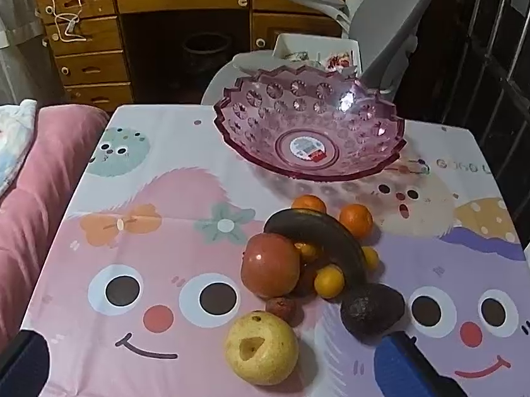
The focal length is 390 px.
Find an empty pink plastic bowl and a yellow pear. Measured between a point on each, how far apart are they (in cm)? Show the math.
Empty pink plastic bowl: pixel (311, 123), depth: about 61.4 cm
Yellow pear: pixel (262, 348), depth: about 33.9 cm
Gap across the image: about 30.6 cm
Depth gap = 61.4 - 33.9 = 27.5 cm
Distance = sqrt(gap across the image^2 + depth gap^2) = sqrt(30.6^2 + 27.5^2) = 41.1 cm
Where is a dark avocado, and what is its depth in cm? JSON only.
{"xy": [372, 309], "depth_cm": 36.0}
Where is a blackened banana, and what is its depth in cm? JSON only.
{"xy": [320, 237], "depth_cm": 40.6}
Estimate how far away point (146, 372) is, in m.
0.387
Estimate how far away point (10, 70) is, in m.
1.415
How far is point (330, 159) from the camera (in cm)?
56.4
